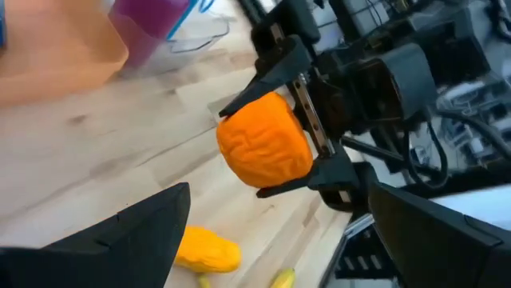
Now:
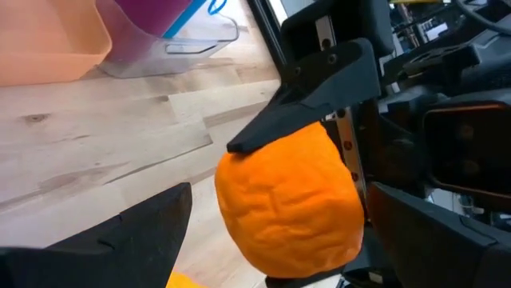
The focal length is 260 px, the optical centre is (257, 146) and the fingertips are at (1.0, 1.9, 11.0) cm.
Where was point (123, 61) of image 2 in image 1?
[137, 64]
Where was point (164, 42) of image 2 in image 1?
[169, 44]
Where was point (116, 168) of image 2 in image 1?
[143, 153]
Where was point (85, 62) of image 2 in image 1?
[107, 70]
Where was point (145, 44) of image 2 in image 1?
[154, 47]
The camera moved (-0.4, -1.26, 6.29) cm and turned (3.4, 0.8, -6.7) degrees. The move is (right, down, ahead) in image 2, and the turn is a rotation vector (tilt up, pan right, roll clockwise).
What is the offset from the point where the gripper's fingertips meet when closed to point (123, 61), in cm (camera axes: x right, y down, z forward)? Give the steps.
Same point in image 1: (137, 64)
Lens distortion: small
Without the rotation = (137, 64) rotated by (-3.4, -0.8, 6.7) degrees = (144, 67)
Shift in x = 144 - 123 = 21 px
Pixels from centre = 144 - 257 = -113 px
Depth = (focal length * move right - pixels from centre * move ahead) / shift = (260 * (-0.4) - (-113) * 6.29) / 21 = (-104 - (-710.77)) / 21 = 606.77 / 21 = 28.9 cm
Right of the camera ≈ -15.1 cm
Down from the camera ≈ -9.6 cm
From the fingertips = (right, down, depth) - fingertips = (-15.1, -9.6, 28.9) - (1.0, 1.9, 11.0) = (-16.1, -11.5, 17.9) cm
Would the fingertips close on that exact spot? no
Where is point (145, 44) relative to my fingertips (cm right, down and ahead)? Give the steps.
Same point in image 1: (154, 47)
Lens distortion: small
Without the rotation = (154, 47) rotated by (-3.4, -0.8, 6.7) degrees = (163, 53)
Shift in x = 163 - 145 = 18 px
Pixels from centre = 163 - 257 = -94 px
Depth = (focal length * move right - pixels from centre * move ahead) / shift = (260 * (-0.4) - (-94) * 6.29) / 18 = (-104 - (-591.26)) / 18 = 487.26 / 18 = 27.1 cm
Right of the camera = (x - centre x) * depth / focal length = (145 - 257) * 27.1 / 260 = -11.7 cm
Down from the camera = (y - centre y) * depth / focal length = (44 - 146) * 27.1 / 260 = -10.6 cm
From the fingertips = (right, down, depth) - fingertips = (-11.7, -10.6, 27.1) - (1.0, 1.9, 11.0) = (-12.7, -12.5, 16.1) cm
Would the fingertips close on that exact spot? no
